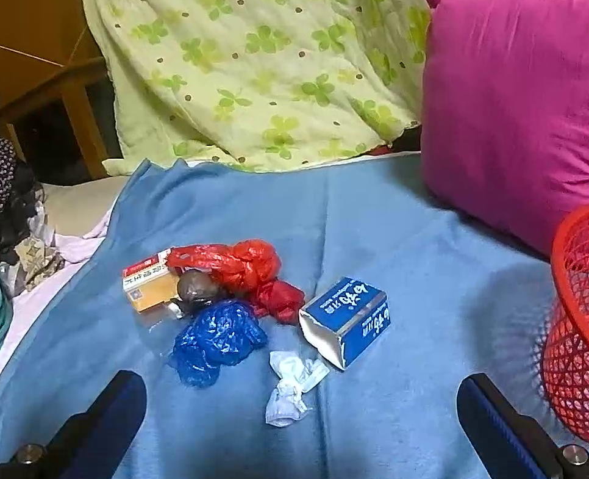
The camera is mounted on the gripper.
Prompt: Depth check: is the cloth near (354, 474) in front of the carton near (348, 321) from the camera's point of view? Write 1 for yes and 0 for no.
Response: 1

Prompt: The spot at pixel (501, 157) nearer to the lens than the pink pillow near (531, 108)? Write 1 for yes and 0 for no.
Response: 0

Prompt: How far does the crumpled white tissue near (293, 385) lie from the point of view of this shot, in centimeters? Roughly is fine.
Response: 32 centimeters.

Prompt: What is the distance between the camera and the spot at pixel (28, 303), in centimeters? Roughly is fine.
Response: 65 centimeters.

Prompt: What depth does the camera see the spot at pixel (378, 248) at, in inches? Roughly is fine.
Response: 20 inches.

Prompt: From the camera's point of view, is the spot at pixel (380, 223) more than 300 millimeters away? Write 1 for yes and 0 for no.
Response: 1

